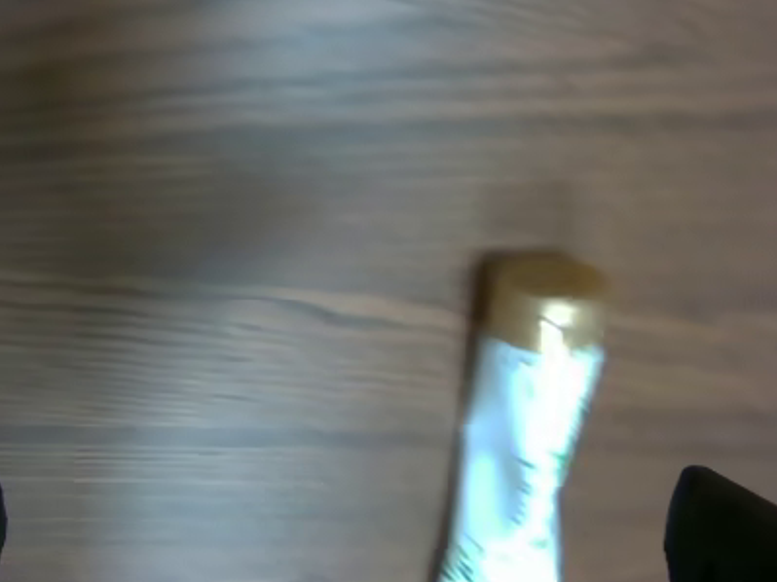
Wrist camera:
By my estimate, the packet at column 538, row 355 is 260 mm from the camera.
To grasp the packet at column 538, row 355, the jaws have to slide right.
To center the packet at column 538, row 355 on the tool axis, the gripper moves 88 mm right and 71 mm down.
